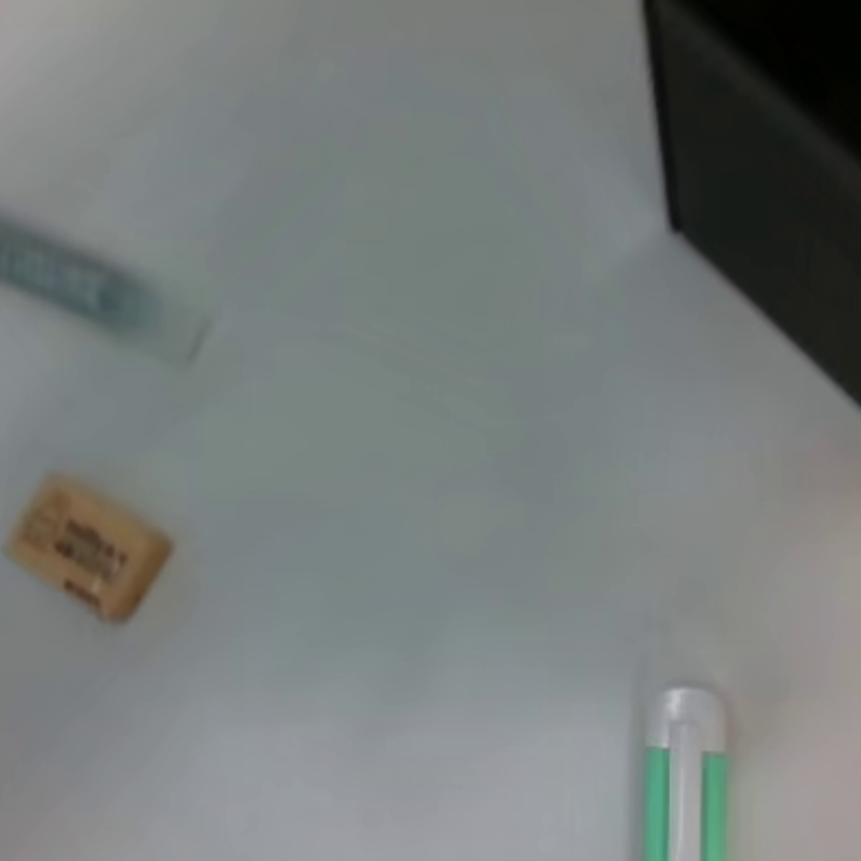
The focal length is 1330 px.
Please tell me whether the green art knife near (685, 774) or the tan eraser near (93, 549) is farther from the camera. The tan eraser
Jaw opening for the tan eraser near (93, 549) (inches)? 0.9 inches
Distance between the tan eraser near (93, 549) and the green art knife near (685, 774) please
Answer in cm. 13.4 centimeters
